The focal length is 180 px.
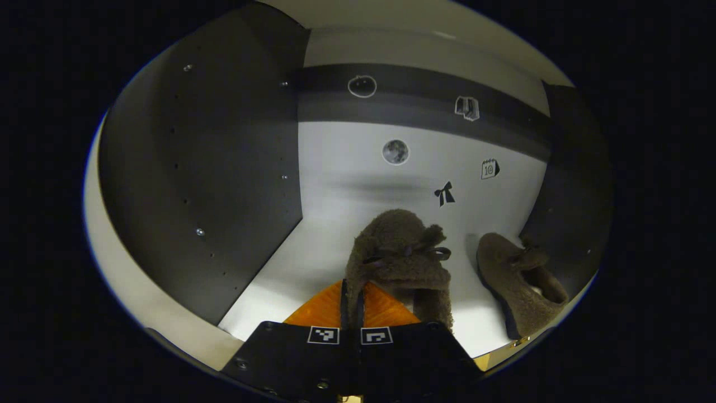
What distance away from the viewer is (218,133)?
107 millimetres

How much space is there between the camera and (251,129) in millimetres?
152

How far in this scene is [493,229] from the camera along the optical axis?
27.2cm

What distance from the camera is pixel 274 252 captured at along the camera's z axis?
0.759ft

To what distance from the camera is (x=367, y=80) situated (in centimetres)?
19.8

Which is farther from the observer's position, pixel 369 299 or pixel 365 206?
pixel 365 206

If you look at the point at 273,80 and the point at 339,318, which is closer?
the point at 339,318

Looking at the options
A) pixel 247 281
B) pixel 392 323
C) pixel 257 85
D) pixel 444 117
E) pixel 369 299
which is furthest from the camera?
pixel 444 117

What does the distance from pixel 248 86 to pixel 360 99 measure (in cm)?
15.5

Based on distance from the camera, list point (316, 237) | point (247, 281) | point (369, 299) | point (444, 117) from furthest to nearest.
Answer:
1. point (316, 237)
2. point (444, 117)
3. point (247, 281)
4. point (369, 299)

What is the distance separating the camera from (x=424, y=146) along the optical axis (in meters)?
0.237

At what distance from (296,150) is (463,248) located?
33.5 centimetres

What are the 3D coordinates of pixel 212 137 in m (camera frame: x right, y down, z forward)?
(-0.119, -0.061, 0.101)

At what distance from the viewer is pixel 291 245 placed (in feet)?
0.820

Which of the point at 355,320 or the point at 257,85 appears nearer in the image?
the point at 355,320

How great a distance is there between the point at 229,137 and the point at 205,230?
9.5 cm

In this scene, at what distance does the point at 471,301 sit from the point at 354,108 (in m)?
0.332

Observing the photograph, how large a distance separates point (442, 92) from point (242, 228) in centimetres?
32.8

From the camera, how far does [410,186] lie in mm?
271

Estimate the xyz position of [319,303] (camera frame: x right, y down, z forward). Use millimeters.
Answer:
(-24, 72, 96)

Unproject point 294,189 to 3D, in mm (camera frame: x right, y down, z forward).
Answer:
(-101, -26, 279)

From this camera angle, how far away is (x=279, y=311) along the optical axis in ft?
0.465

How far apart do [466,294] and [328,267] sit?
188mm
